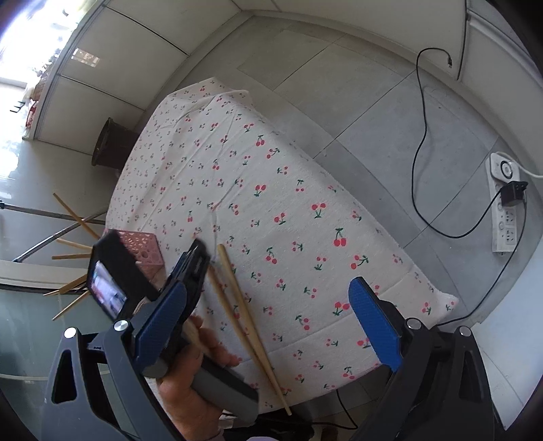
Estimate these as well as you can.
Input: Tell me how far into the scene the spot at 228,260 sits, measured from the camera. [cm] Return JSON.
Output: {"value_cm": 25.2}
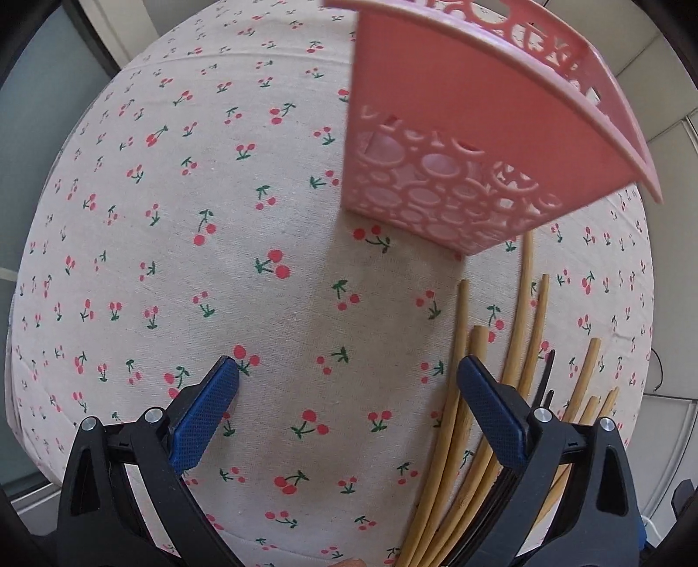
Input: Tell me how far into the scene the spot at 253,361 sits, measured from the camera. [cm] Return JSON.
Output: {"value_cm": 11.1}
